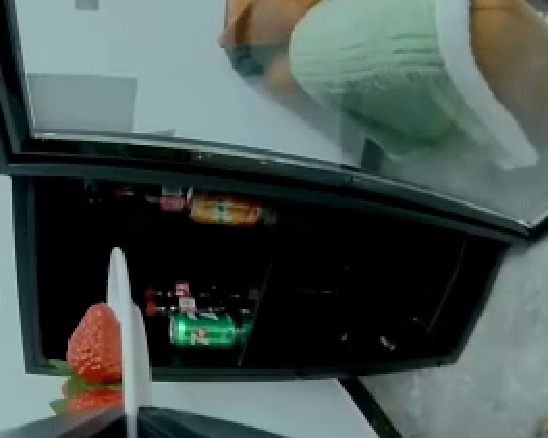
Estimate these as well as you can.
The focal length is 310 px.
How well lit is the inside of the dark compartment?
It is very dark inside, so much of its contents is hard to make out.
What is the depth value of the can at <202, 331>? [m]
0.536
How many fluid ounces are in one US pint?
16 fluid ounces
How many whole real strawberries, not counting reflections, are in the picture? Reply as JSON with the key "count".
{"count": 1}
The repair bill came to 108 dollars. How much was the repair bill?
The repair bill was 108 dollars.
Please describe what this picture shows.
A strawberry is held at a gripper in front of an open black compartment with drinks inside, while part of a person in a pale green garment appears near the top.
